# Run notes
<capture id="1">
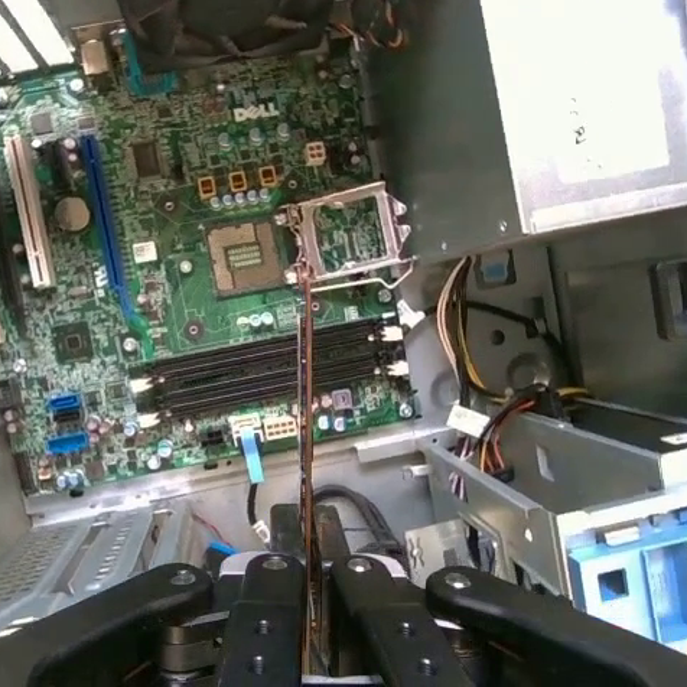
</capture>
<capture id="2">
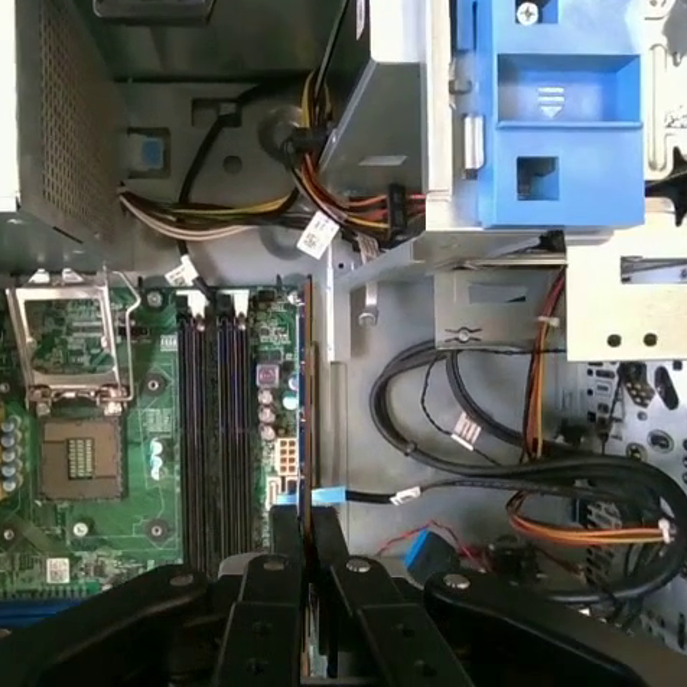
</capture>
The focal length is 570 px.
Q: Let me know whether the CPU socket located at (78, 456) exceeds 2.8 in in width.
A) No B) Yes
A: A)
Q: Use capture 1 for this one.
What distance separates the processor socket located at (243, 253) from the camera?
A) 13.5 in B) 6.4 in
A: A)
